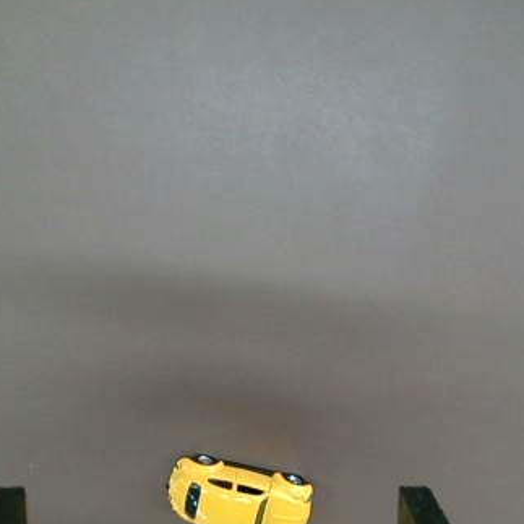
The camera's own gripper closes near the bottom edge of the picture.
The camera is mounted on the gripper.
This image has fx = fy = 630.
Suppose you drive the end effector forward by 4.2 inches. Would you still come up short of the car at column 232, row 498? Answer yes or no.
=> yes
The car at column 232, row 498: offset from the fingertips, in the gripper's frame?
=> left 0.2 inches, down 5.0 inches and forward 10.4 inches
